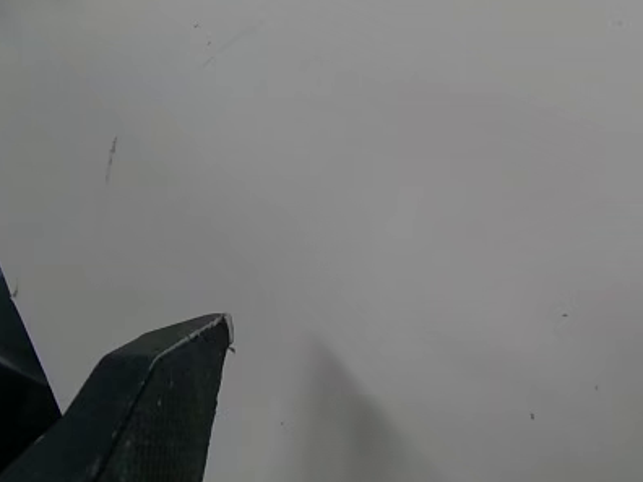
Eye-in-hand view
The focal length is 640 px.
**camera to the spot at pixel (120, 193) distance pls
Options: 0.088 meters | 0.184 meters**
0.184 meters

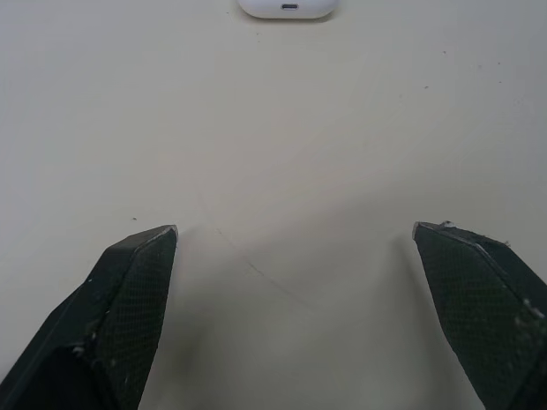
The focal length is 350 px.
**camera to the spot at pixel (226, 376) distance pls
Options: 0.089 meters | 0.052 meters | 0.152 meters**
0.089 meters

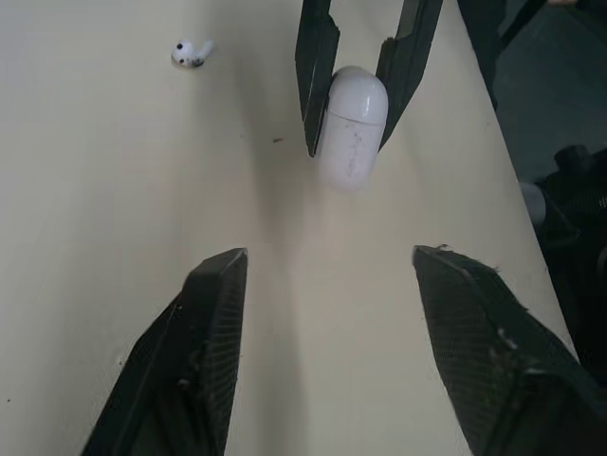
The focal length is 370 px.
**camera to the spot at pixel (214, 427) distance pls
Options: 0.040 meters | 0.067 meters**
0.067 meters

